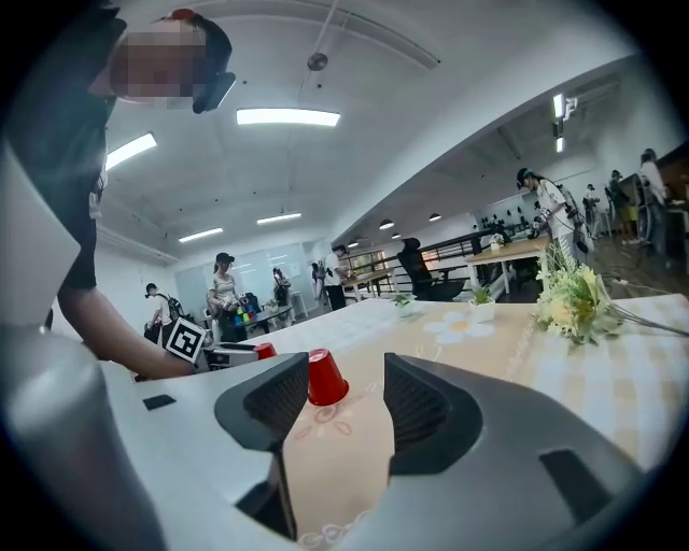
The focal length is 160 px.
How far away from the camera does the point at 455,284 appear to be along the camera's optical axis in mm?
1800

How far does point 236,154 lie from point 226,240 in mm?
2802

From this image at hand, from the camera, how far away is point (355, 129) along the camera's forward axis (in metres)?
2.547

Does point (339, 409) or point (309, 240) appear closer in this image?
point (339, 409)

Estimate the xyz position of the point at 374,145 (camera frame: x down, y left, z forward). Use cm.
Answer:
(-264.0, -57.7, 277.7)

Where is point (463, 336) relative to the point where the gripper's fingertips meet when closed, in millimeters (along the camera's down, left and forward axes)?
(77, -257, 185)

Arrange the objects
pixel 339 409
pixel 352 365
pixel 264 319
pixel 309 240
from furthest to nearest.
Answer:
pixel 309 240
pixel 264 319
pixel 352 365
pixel 339 409

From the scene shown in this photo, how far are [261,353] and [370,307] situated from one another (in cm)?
54.9

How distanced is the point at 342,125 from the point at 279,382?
367.8 centimetres

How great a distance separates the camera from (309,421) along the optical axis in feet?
0.619

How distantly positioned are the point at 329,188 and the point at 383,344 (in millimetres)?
5207

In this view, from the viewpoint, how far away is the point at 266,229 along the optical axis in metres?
4.810

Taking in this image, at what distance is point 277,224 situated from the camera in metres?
4.930

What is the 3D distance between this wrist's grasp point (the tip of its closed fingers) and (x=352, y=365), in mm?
259

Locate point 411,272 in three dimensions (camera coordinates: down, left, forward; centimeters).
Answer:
(-3.3, -81.4, 192.6)

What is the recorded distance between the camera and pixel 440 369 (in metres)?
0.065

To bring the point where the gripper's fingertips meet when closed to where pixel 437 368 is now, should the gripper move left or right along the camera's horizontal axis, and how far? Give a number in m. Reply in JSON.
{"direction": "right", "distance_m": 0.052}

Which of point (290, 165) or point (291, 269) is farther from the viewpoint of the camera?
point (291, 269)

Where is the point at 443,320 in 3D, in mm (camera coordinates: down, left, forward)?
(123, -267, 401)

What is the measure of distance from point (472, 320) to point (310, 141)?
377.3 cm

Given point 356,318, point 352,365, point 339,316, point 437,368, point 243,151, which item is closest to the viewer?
point 437,368

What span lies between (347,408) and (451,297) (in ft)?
5.985

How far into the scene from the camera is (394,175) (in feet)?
8.589

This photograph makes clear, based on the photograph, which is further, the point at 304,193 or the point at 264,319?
the point at 304,193

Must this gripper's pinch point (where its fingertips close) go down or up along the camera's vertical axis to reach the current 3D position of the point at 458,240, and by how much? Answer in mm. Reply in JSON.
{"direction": "up", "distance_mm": 588}

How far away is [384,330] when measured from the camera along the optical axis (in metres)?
0.459

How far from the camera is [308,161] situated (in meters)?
3.278
